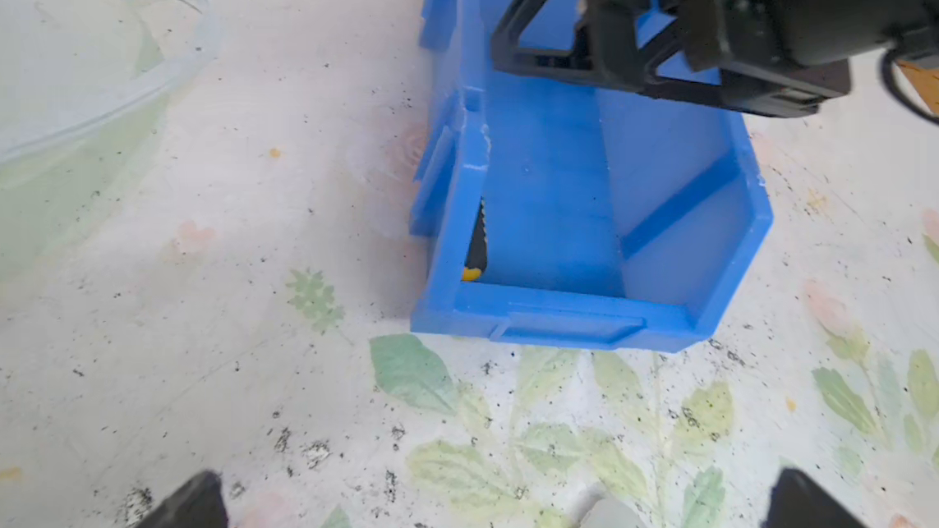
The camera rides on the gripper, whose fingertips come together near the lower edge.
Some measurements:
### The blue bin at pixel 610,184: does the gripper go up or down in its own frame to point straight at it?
Down.

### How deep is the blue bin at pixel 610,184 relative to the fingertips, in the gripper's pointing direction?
10.7 inches forward.

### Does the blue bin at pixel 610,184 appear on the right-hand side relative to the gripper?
yes

